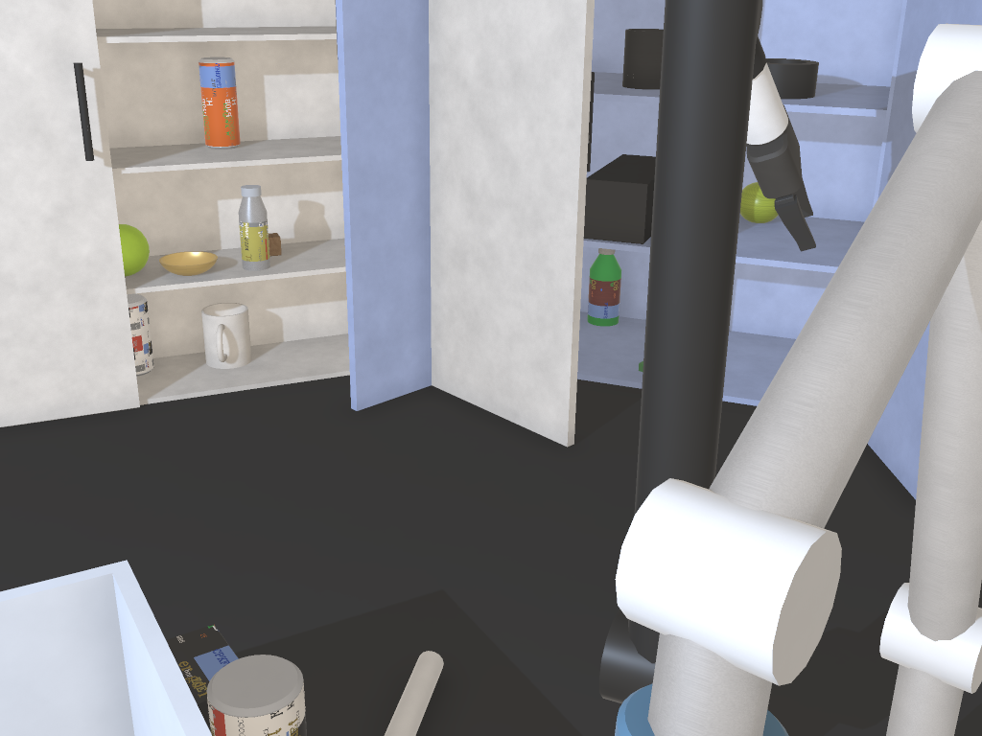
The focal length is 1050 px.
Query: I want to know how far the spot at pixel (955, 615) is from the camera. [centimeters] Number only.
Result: 74.8
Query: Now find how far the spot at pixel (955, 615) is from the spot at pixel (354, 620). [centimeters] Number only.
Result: 58.6
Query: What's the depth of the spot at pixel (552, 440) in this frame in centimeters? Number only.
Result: 149.4
